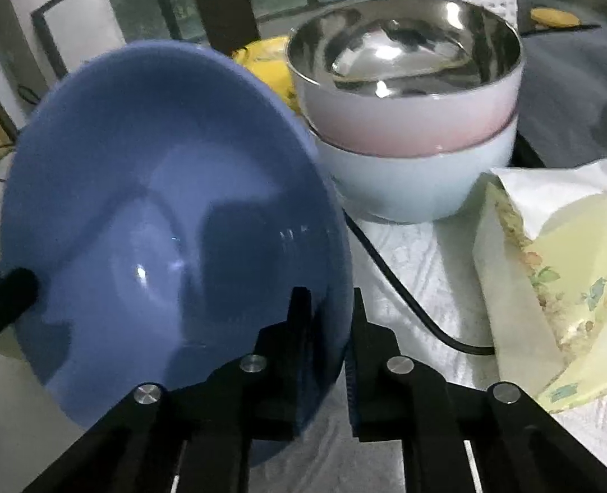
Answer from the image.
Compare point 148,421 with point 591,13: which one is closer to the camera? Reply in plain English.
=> It looks like point 148,421 is nearer.
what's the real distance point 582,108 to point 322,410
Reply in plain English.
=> Roughly 231 mm.
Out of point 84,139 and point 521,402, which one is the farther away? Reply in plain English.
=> Looks like point 84,139.
